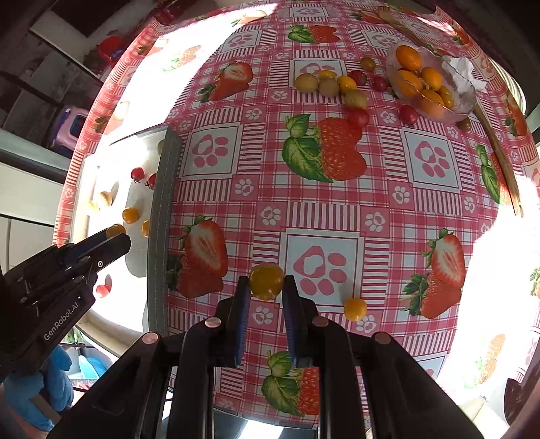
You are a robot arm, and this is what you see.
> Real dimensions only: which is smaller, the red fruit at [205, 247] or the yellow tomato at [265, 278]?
the yellow tomato
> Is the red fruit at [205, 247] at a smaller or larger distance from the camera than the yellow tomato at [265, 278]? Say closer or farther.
farther
